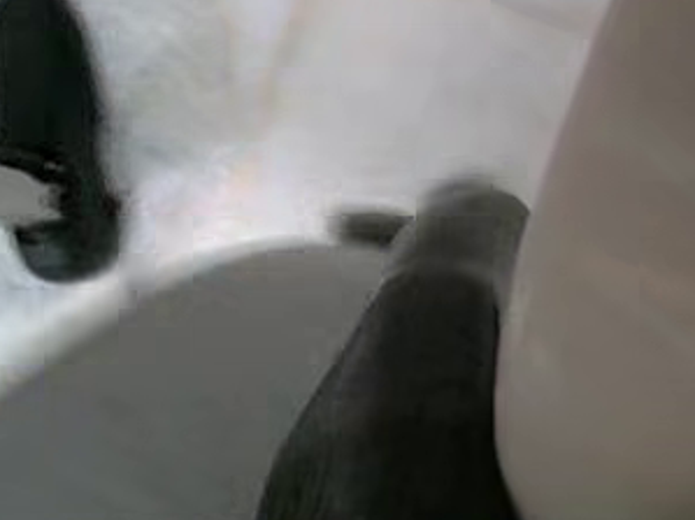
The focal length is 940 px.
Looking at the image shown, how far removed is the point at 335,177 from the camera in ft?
2.097

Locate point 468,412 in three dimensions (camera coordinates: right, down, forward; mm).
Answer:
(8, 9, 60)

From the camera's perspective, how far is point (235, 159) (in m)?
0.649

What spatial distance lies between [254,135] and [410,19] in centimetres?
13.1

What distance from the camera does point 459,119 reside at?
60.7 cm

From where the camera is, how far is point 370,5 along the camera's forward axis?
1.957ft

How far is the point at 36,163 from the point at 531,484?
607 mm

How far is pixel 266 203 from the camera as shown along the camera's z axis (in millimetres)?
655

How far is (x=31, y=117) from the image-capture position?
2.136ft

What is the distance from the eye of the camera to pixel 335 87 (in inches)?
24.33

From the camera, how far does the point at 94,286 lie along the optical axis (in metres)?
0.704

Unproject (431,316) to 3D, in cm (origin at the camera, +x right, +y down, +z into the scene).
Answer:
(0.6, 0.4, 6.7)

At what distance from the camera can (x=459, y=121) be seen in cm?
60.8

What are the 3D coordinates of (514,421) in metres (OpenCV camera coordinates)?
(0.012, 0.011, 0.066)
